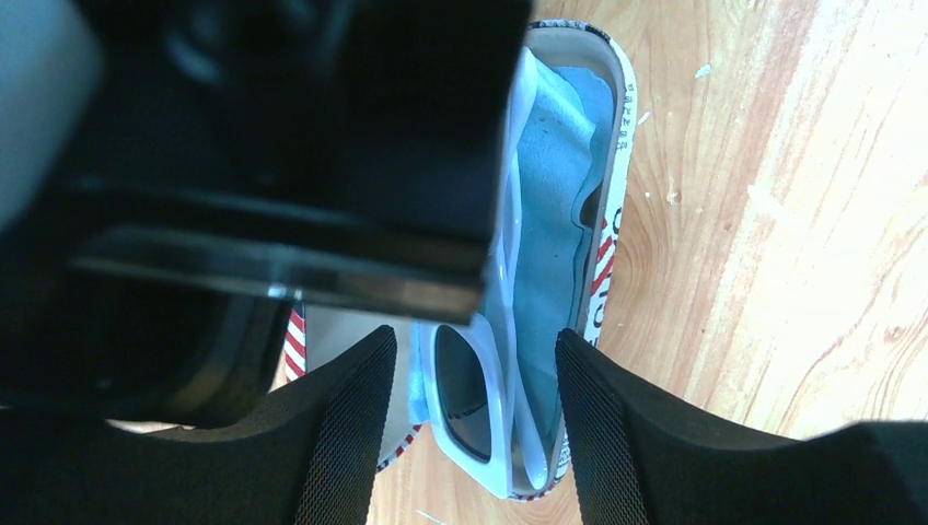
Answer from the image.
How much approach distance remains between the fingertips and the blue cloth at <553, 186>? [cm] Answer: 2.6 centimeters
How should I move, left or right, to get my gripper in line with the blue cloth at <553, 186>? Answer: Right
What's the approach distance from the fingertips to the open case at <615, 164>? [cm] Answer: 1.8 centimeters
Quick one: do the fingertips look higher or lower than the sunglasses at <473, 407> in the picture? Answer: Higher
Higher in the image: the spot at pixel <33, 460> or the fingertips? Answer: The fingertips
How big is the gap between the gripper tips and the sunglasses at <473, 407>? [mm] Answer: 31 millimeters
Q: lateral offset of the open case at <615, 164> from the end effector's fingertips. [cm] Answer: 3.8 centimeters to the right
